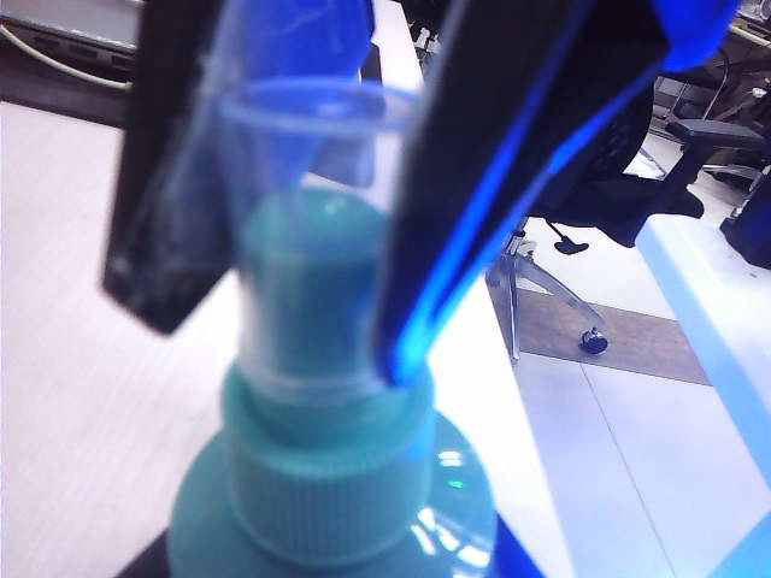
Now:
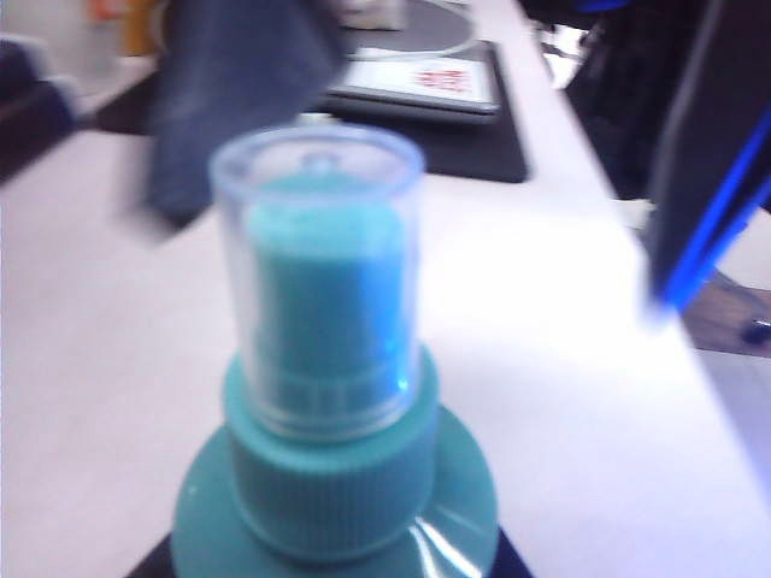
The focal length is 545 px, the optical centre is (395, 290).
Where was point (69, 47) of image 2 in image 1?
out of view
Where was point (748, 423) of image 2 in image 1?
[581, 424]
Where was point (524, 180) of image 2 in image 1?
hidden
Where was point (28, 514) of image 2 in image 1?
out of view
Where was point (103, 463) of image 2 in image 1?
out of view
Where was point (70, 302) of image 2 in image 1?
out of view
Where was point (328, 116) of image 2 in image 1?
hidden
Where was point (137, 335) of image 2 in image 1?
out of view
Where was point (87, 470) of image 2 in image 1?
out of view
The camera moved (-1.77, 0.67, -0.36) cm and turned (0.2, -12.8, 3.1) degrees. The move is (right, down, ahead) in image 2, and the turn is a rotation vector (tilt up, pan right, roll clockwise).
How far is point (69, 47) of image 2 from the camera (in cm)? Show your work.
Same point in image 1: out of view, so can't triangulate
Depth by eye ~ 33.9 cm
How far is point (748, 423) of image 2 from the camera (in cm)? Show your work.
Same point in image 1: (581, 424)
Lens distortion: small
With the camera's turn undone = (581, 424) rotated by (-0.2, 12.8, -3.1) degrees = (739, 426)
Disparity in x = 739 - 748 = -9 px, too small to triangulate
Depth by eye ~ 109.0 cm
